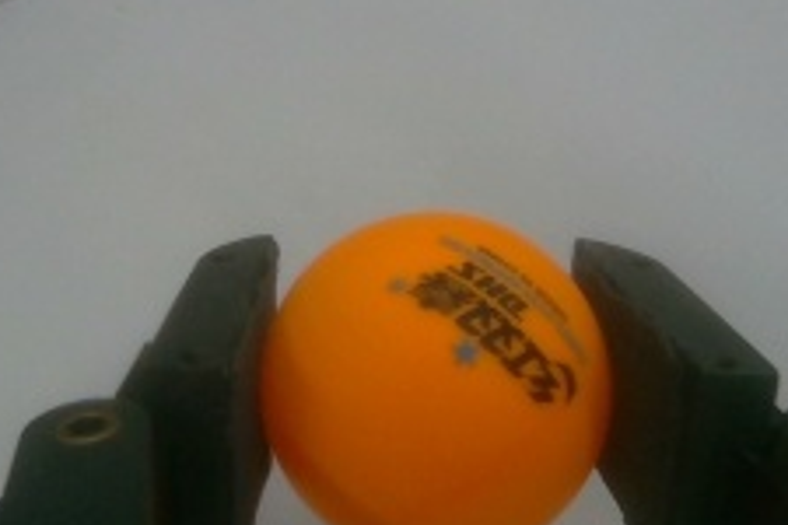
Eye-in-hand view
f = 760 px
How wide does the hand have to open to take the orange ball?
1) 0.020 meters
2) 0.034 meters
2
